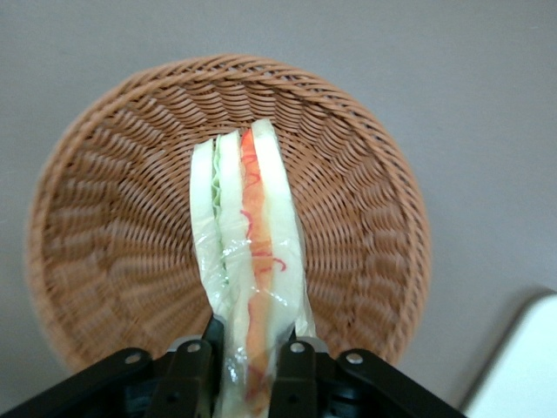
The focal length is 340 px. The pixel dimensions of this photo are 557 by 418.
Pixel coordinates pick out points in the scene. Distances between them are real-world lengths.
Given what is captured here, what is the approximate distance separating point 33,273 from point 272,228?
20.3cm

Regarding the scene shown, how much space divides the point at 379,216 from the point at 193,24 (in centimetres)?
21.6

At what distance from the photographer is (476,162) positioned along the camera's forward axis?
294 millimetres

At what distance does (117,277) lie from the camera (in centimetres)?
28.5

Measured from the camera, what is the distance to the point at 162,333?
0.959 ft

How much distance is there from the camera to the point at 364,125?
231 millimetres

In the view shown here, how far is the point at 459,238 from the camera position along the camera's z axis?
302 mm

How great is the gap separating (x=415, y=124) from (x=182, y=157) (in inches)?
7.81

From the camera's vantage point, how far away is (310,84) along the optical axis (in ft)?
0.742

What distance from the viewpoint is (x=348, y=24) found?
0.909ft

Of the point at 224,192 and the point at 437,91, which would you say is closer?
the point at 224,192

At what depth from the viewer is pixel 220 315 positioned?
14.2 cm

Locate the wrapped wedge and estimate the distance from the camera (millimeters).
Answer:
(247,252), 145 millimeters

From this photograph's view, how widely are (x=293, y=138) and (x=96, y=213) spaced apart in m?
0.170

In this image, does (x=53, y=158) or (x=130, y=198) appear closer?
(x=53, y=158)

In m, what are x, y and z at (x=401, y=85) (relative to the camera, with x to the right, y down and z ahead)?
(0.102, -0.108, 0.284)

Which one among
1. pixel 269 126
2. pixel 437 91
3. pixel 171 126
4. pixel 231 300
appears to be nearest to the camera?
pixel 231 300

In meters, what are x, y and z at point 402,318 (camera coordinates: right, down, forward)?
(0.090, 0.078, 0.250)
